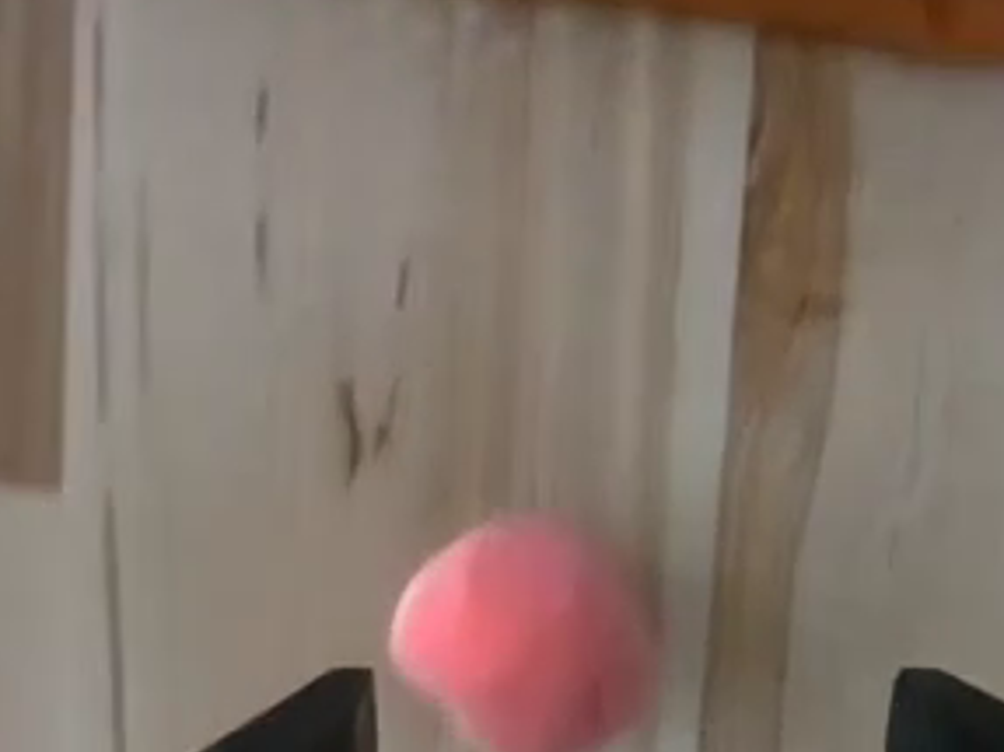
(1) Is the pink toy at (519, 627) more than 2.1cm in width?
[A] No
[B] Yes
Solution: [B] Yes
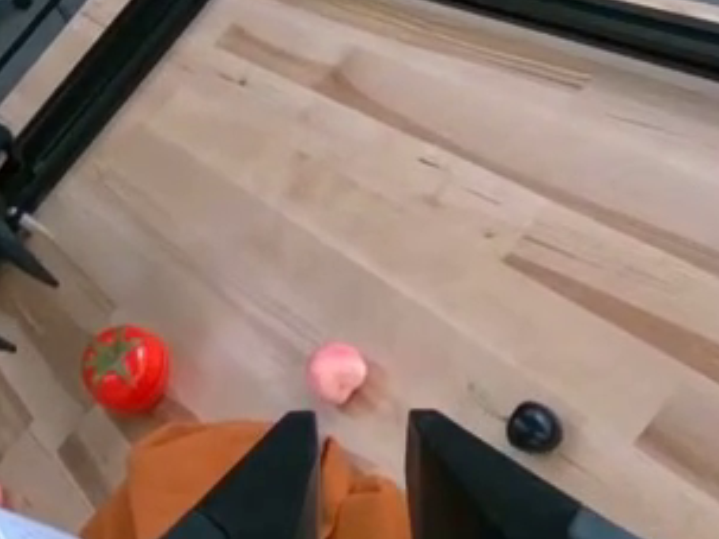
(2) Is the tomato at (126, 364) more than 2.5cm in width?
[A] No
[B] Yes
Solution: [B] Yes
